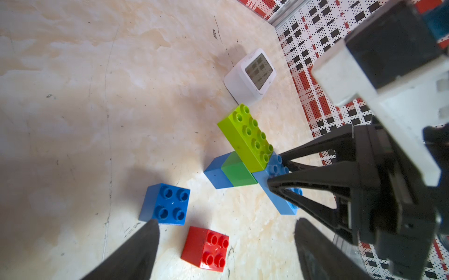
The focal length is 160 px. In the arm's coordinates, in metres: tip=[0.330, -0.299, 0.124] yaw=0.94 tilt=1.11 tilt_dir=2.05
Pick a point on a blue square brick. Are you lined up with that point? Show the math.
Blue square brick: at (166, 201)
Going straight down, the gripper lands at: (174, 225)
Gap right in the image ≈ -0.011 m
Gap up in the image ≈ 0.018 m
Image right, in the arm's axes = (cos(yaw), sin(yaw)) = (cos(0.94), sin(0.94)) = (0.590, 0.808)
Image up, in the arm's axes = (-sin(yaw), cos(yaw)) = (-0.808, 0.590)
Move = gap right × image right + gap up × image up = -0.011 × (0.590, 0.808) + 0.018 × (-0.808, 0.590) = (-0.021, 0.002) m
Target = tip + move = (0.330, -0.299) + (-0.021, 0.002) = (0.309, -0.297) m
Length of the move = √((-0.021)² + 0.002²) = 0.021 m
Lined up (within 0.02 m)? 0.021 ≥ 0.02, so no
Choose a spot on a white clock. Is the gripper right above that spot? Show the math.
White clock: at (250, 78)
Going straight down, the gripper lands at: (174, 225)
Gap right in the image ≈ 0.104 m
Gap up in the image ≈ 0.224 m
Image right, in the arm's axes = (cos(yaw), sin(yaw)) = (cos(0.94), sin(0.94)) = (0.590, 0.808)
Image up, in the arm's axes = (-sin(yaw), cos(yaw)) = (-0.808, 0.590)
Move = gap right × image right + gap up × image up = 0.104 × (0.590, 0.808) + 0.224 × (-0.808, 0.590) = (-0.120, 0.216) m
Target = tip + move = (0.330, -0.299) + (-0.120, 0.216) = (0.210, -0.083) m
Length of the move = √((-0.120)² + 0.216²) = 0.247 m
Lined up (within 0.02 m)? 0.247 ≥ 0.02, so no
